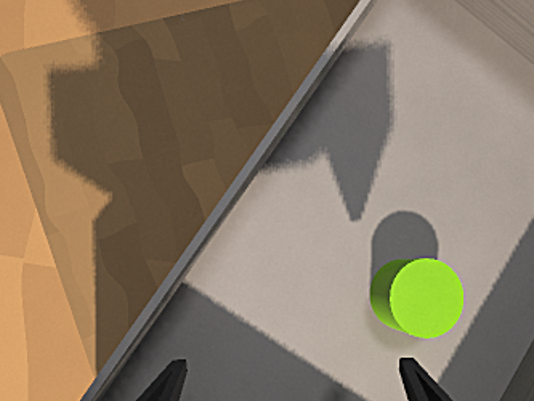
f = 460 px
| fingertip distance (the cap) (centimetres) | 6.2 |
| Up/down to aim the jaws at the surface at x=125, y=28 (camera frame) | up |
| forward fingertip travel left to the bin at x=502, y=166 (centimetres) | 9.2 |
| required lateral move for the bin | right |
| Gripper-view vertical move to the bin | up |
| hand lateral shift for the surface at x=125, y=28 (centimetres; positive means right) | -6.7 |
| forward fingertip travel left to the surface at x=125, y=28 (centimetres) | 8.9 |
